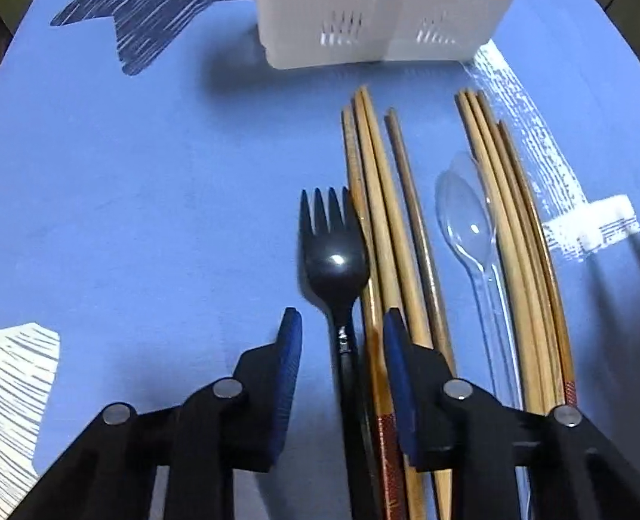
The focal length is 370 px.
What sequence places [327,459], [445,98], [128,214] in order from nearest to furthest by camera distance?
1. [327,459]
2. [128,214]
3. [445,98]

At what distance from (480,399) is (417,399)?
0.047ft

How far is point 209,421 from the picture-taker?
69 millimetres

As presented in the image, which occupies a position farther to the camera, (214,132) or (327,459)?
(214,132)

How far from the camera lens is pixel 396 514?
0.415 feet

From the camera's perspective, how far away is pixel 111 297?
0.149 meters

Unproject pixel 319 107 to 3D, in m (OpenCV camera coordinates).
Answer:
(-0.001, -0.078, 0.178)

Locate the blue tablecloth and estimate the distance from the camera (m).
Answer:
(135, 227), 0.157 m

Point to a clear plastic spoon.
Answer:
[467, 214]

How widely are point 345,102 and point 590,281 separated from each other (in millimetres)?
167

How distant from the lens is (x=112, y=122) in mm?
171

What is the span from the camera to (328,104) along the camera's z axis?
0.178 metres

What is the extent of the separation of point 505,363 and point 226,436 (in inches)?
5.25

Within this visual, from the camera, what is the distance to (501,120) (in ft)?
0.587

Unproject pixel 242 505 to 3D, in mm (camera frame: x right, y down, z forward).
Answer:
(-34, 106, 130)

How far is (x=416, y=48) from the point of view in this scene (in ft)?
0.580

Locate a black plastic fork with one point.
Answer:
[333, 250]

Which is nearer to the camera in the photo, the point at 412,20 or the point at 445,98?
the point at 412,20

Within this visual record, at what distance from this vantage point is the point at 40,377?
0.445 ft
